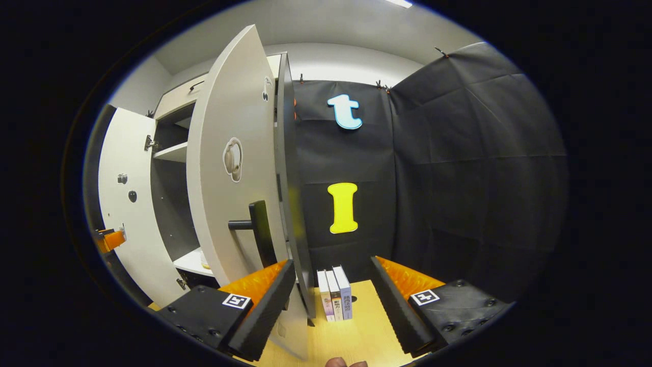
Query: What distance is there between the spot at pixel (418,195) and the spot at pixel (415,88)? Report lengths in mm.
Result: 721 mm.
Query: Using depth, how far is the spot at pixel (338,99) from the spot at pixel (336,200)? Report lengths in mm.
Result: 702 mm.
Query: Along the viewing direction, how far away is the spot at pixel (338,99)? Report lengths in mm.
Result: 873 mm.
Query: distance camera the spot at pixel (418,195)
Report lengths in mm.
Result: 813 mm.
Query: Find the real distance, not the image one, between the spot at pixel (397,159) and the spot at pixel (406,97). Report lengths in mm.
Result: 469 mm.
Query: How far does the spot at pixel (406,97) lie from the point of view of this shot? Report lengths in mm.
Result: 787 mm.
